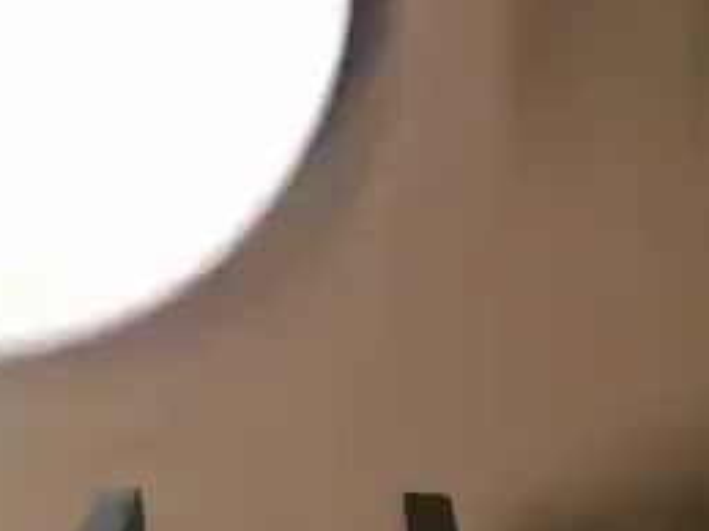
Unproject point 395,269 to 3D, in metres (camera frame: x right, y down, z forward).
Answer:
(0.011, 0.001, 0.297)

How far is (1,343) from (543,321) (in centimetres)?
15.0

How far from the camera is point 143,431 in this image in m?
0.30

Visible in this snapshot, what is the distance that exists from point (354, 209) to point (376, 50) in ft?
0.14

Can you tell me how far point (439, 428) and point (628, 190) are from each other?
0.09 meters

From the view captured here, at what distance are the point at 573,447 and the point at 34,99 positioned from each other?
0.19m

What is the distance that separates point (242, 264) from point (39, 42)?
0.08 metres

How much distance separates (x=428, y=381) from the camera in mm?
310

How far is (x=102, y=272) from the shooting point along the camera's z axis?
10.81 inches

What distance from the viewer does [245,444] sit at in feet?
1.00

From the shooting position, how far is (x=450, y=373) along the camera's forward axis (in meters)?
0.31

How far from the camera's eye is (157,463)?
11.81 inches

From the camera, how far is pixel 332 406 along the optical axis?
0.31 metres

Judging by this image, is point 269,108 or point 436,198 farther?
point 436,198

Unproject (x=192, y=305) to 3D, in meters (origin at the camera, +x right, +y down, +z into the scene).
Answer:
(-0.044, 0.010, 0.288)

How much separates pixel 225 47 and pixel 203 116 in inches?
0.73

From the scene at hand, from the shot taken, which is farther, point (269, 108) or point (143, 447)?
point (143, 447)

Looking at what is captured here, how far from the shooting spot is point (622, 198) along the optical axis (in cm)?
30.5

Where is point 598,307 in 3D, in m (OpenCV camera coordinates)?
(0.071, 0.012, 0.314)

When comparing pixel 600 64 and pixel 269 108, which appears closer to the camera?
pixel 269 108

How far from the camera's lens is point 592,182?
30.2 cm
